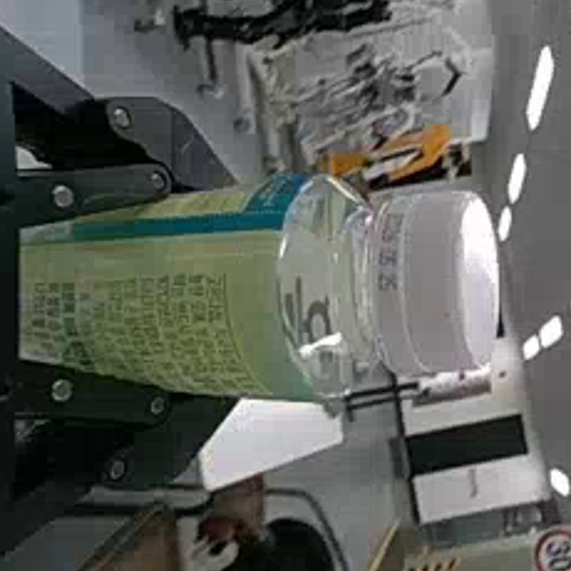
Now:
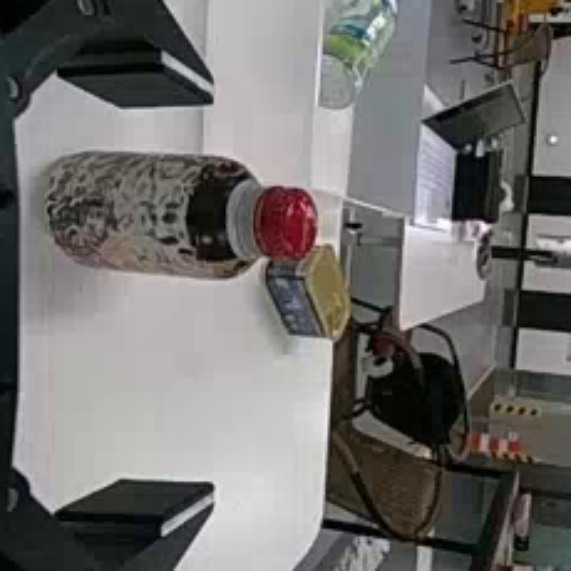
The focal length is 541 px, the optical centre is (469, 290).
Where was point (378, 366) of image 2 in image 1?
[217, 555]
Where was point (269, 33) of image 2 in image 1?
out of view
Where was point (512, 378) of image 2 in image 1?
[421, 534]
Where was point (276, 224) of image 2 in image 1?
out of view
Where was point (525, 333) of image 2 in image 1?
[421, 481]
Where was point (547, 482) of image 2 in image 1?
out of view
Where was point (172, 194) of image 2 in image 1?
out of view
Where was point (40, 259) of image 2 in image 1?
out of view
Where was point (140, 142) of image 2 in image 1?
out of view
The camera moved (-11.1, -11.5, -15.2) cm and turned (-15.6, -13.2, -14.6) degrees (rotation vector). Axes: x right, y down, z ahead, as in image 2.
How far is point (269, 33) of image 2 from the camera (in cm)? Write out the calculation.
Match in image 1: out of view, so can't triangulate
Depth by eye ≈ 39.7 cm
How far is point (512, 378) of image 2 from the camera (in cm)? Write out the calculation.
Match in image 1: (421, 534)
Lens distortion: small
Corrected for the turn = (421, 534) rotated by (15.6, 13.2, 14.6) degrees = (507, 370)
Disparity in y = 370 - 378 = -8 px, too small to triangulate
Depth by eye ≈ 816.4 cm
